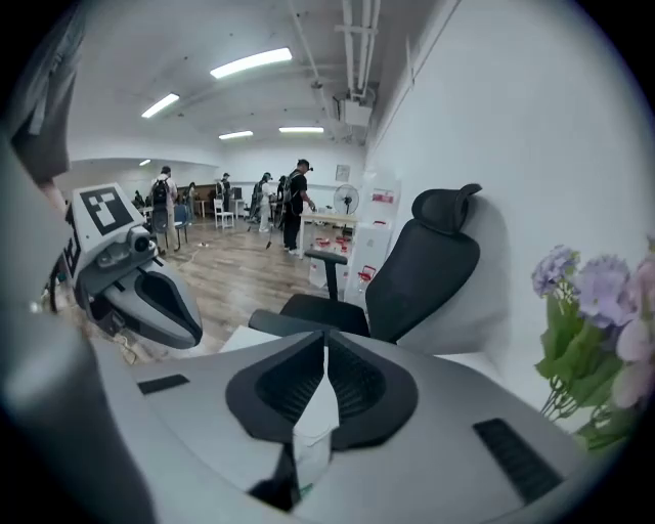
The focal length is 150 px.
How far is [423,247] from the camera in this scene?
0.521 metres

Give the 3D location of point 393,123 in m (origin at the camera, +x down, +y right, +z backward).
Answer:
(-1.584, 0.761, -1.388)

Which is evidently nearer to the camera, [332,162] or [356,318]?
[356,318]

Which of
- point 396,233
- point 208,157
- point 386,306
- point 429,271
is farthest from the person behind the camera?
point 208,157

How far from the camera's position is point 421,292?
0.426 metres

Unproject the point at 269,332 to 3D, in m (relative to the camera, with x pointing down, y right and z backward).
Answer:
(0.186, -0.148, -0.356)

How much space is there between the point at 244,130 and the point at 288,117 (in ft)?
5.563

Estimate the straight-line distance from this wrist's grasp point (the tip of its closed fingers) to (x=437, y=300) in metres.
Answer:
0.365

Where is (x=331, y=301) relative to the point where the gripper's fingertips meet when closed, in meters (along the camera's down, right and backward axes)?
(0.218, 0.024, -0.856)

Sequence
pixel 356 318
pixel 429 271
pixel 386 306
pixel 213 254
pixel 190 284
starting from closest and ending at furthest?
pixel 429 271
pixel 386 306
pixel 356 318
pixel 190 284
pixel 213 254

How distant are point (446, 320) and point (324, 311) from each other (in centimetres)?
62.1

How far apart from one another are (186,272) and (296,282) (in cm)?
164.7

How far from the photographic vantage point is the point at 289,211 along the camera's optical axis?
260.2 cm

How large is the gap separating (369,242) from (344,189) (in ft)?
10.057

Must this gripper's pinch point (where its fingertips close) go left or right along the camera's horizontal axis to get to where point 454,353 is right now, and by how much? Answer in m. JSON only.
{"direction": "right", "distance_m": 0.390}

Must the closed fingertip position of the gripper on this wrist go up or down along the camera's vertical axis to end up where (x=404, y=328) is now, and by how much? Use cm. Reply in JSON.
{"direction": "down", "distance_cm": 15.8}

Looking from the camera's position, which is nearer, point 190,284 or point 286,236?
point 190,284

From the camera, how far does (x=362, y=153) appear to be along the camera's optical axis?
4.199m

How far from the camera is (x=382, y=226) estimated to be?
127.9 centimetres

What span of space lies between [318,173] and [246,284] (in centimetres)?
418.8

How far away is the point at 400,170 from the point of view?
115.4 centimetres

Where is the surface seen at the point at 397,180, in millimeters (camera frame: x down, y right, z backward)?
(-645, 571, -1139)

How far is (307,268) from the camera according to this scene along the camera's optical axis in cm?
242.6

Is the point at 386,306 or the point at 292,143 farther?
the point at 292,143

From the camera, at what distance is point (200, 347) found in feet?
3.006

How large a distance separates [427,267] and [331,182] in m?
4.888

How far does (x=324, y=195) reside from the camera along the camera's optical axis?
485.0cm
